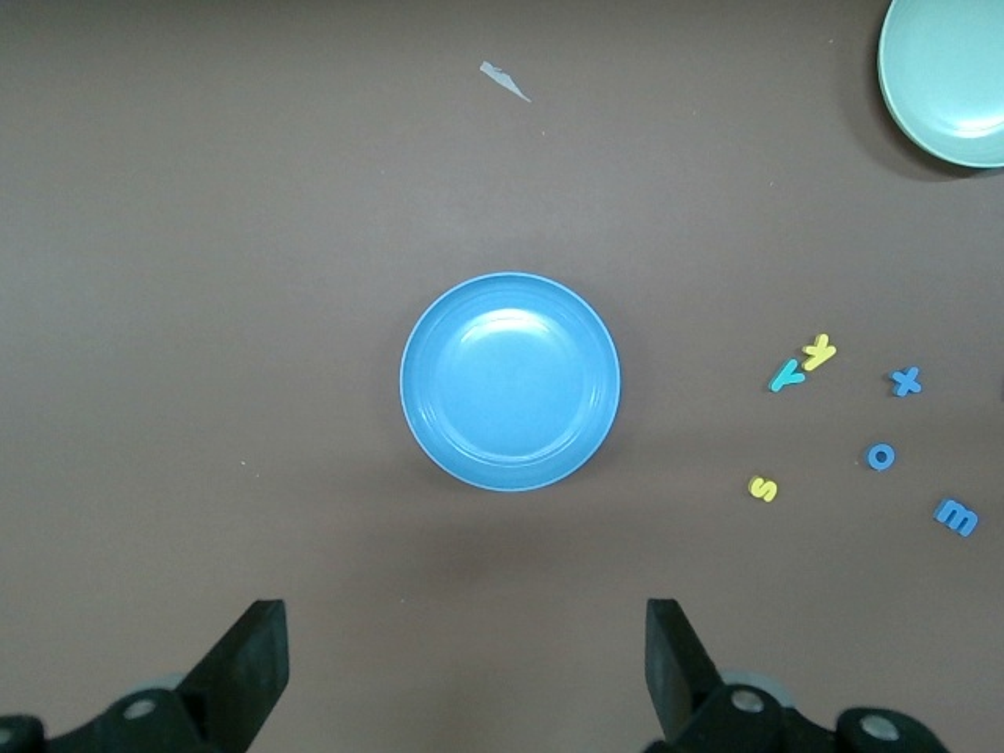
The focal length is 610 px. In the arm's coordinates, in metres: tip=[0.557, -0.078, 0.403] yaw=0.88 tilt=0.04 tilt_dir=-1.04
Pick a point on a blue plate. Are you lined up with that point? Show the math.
Blue plate: pixel (510, 369)
Spot straight below the gripper: (502, 395)
Gap right in the picture ~ 0.008 m
Gap up in the picture ~ 0.025 m
Picture right, in the arm's axes = (cos(yaw), sin(yaw)) = (cos(0.88), sin(0.88)) = (0.637, 0.771)
Picture up, in the arm's axes = (-sin(yaw), cos(yaw)) = (-0.771, 0.637)
Move = gap right * picture right + gap up * picture up = 0.008 * (0.637, 0.771) + 0.025 * (-0.771, 0.637) = (-0.014, 0.022) m
Goal = tip + move = (0.557, -0.078) + (-0.014, 0.022) = (0.543, -0.056) m
Distance to move = sqrt((-0.014)**2 + 0.022**2) = 0.026 m
Lined up (within 0.02 m)? 0.026 >= 0.02, so no
